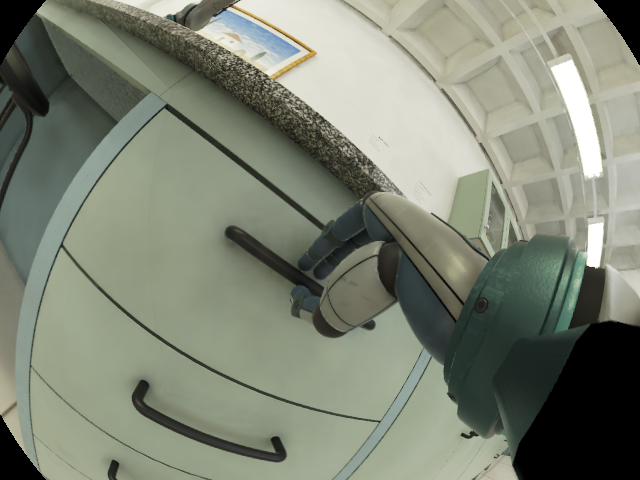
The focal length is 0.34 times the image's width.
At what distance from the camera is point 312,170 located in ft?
0.748

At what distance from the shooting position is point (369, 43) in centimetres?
140.7

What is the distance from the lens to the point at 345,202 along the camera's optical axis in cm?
24.2

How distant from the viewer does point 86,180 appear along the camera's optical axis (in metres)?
0.123

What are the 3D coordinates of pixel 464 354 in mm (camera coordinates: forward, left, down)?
(40, -35, 28)

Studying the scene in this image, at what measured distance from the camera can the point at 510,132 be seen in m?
1.763

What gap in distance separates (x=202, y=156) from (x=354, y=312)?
192mm

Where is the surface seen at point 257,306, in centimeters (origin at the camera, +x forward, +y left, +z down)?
(19.3, 5.8, 6.2)

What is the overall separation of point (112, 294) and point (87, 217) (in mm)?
79

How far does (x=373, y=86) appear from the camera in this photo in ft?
4.348

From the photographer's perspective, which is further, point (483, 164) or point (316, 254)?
point (483, 164)

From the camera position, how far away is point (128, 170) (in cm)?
14.6

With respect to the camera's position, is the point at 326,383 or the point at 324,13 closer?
the point at 326,383

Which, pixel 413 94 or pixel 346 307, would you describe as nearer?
pixel 346 307

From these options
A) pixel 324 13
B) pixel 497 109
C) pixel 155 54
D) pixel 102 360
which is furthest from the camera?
pixel 497 109

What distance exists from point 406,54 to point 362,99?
4.290ft

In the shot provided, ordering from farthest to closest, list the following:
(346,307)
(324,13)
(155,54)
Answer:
1. (324,13)
2. (155,54)
3. (346,307)

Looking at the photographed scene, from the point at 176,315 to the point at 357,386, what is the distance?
0.223m

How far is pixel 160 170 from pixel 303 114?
0.146m

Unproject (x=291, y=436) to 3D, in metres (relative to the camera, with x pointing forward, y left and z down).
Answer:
(0.189, 0.035, 0.238)

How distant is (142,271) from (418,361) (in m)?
0.374

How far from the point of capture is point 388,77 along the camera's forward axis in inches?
56.09

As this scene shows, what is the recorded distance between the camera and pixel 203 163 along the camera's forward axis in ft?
0.591
